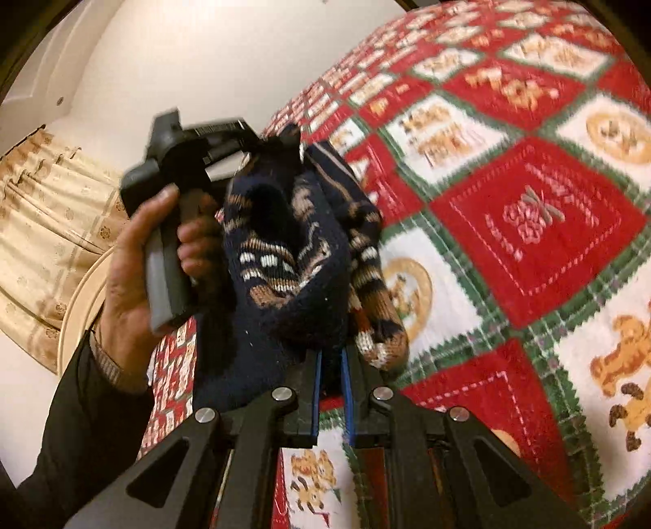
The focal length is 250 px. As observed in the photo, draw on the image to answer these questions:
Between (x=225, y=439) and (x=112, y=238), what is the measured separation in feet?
5.71

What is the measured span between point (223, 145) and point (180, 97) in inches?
78.91

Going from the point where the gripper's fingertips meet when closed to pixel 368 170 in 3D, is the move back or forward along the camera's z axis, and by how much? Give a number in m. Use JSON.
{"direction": "forward", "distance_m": 0.129}

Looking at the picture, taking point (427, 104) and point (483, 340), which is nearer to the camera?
point (483, 340)

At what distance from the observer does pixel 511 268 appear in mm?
109

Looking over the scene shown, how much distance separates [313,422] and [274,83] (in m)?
1.93

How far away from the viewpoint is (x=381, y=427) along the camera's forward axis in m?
0.07

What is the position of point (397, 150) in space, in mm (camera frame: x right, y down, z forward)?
(76, -134, 232)

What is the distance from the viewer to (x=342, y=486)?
0.390ft

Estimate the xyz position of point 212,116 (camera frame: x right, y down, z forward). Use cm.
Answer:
(-86.4, -124.2, 148.9)

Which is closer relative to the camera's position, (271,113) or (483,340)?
(483,340)

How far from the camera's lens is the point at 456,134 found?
0.582 ft

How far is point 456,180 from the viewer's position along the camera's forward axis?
0.16 m

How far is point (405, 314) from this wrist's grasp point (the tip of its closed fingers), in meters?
0.06

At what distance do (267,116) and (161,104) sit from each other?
0.95 meters

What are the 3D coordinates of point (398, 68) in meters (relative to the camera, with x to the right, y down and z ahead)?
(0.138, -0.396, 0.334)

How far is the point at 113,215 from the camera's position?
1.20 meters

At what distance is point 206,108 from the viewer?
1438mm

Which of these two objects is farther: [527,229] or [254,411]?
[527,229]

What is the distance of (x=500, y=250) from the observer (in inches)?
4.63

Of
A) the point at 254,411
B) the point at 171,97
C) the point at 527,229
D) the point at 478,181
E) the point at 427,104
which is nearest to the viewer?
the point at 254,411

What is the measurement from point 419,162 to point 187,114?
2.08 metres

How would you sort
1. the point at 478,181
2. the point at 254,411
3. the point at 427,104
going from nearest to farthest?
the point at 254,411 < the point at 478,181 < the point at 427,104

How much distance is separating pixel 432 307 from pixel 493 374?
5.6cm

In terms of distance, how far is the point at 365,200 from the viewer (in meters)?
0.21

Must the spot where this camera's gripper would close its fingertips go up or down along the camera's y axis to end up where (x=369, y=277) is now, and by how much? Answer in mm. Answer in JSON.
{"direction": "up", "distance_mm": 37}

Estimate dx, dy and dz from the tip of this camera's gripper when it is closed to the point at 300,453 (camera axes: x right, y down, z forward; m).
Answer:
(-0.020, 0.098, 0.029)
